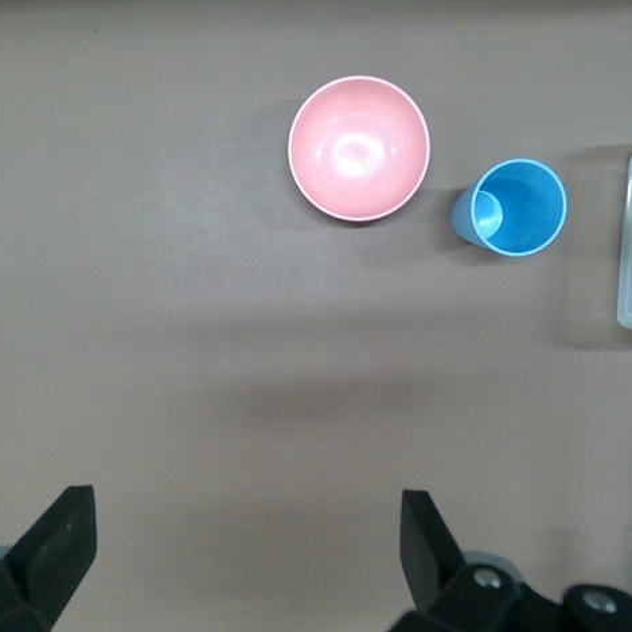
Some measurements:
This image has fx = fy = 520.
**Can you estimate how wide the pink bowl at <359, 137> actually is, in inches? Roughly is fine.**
5 in

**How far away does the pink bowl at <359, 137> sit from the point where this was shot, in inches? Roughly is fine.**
21 in

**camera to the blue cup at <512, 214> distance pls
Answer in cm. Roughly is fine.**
53 cm

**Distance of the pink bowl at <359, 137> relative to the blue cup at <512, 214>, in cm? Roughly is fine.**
18 cm

